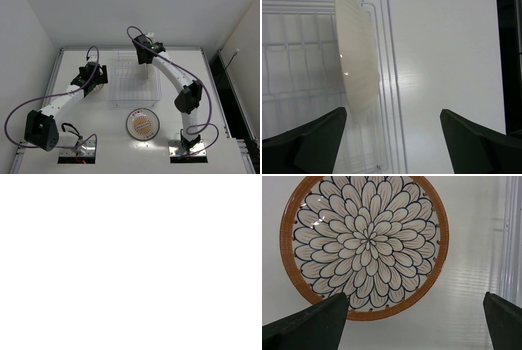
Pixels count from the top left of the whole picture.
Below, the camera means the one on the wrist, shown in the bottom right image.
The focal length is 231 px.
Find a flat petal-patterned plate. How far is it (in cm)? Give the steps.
Location: (364, 236)
Edge pixels: (287, 202), (441, 269)
Apparent size = sqrt((441 - 287)^2 + (269 - 202)^2) = 168 px
Actual size: about 20.5 cm
Depth = focal length * actual size / apparent size = 231 * 20.5 / 168 = 28.2 cm
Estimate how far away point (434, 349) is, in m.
0.30
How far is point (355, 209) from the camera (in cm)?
30.5
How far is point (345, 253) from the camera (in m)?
0.30
